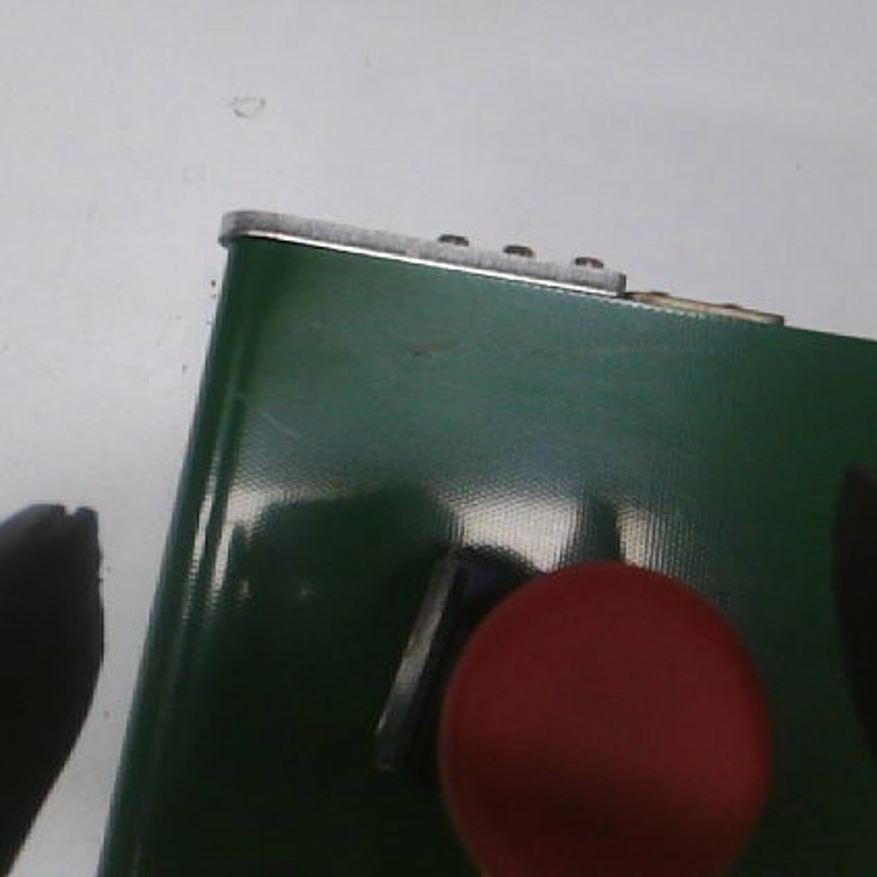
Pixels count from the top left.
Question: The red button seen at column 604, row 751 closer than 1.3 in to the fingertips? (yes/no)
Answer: yes

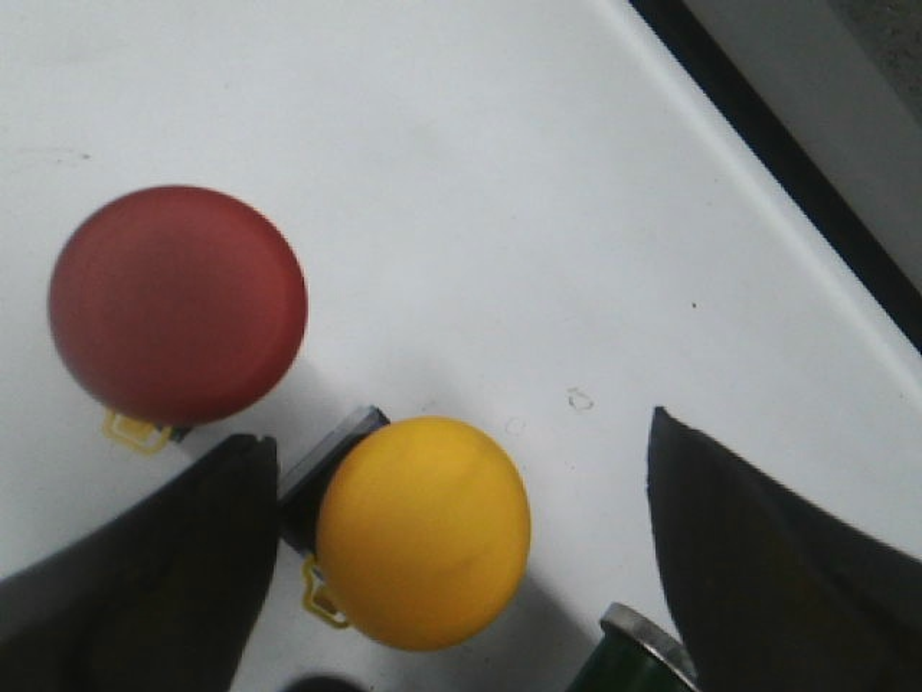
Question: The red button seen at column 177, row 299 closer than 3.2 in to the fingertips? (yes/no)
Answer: yes

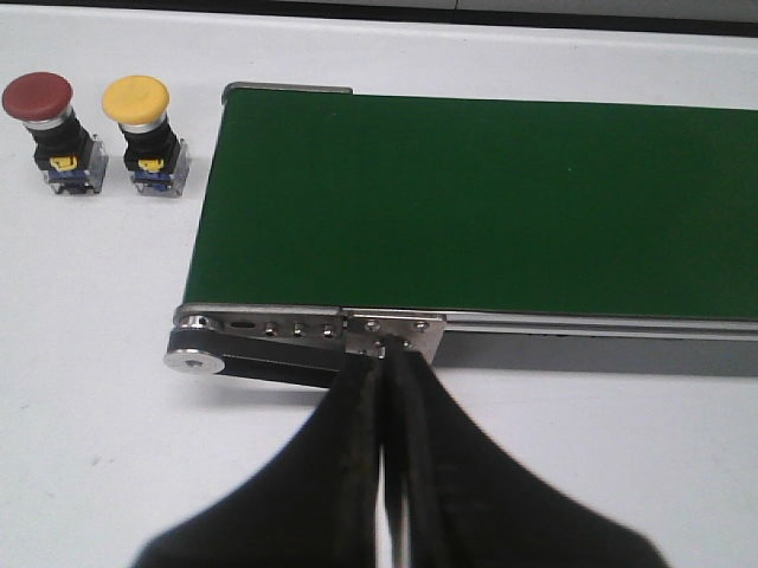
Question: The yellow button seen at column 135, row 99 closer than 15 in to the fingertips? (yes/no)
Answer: yes

